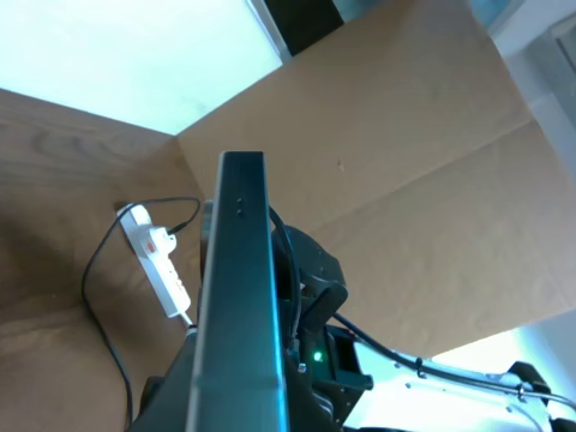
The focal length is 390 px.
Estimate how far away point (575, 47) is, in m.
3.327
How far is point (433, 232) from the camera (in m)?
0.954
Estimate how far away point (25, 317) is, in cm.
42.4
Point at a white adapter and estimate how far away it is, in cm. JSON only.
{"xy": [154, 244], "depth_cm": 65.4}
